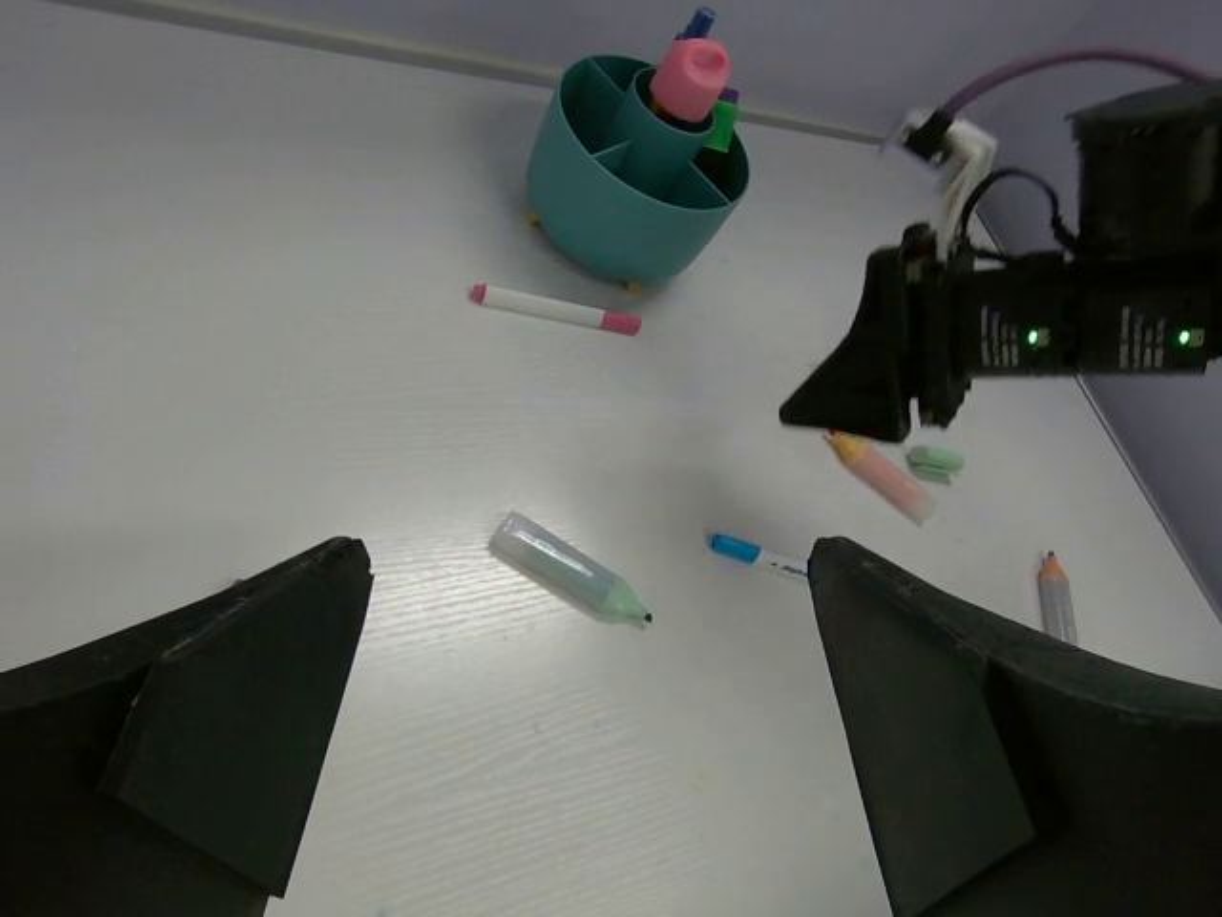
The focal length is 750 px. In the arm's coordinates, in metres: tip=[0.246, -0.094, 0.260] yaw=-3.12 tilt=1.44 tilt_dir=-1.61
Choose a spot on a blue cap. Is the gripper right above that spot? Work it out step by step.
Blue cap: at (728, 545)
Spot straight below the gripper: (394, 757)
Error right in the image ≈ 0.187 m
Error up in the image ≈ 0.138 m
Image right, in the arm's axes = (cos(yaw), sin(yaw)) = (cos(-3.12), sin(-3.12)) = (-1.000, -0.022)
Image up, in the arm's axes = (-sin(yaw), cos(yaw)) = (0.022, -1.000)
Move = error right × image right + error up × image up = 0.187 × (-1.000, -0.022) + 0.138 × (0.022, -1.000) = (-0.184, -0.142) m
Target = tip + move = (0.246, -0.094) + (-0.184, -0.142) = (0.062, -0.236) m
Distance to move = √((-0.184)² + (-0.142)²) = 0.232 m
Lined up (within 0.02 m)? 0.232 ≥ 0.02, so no
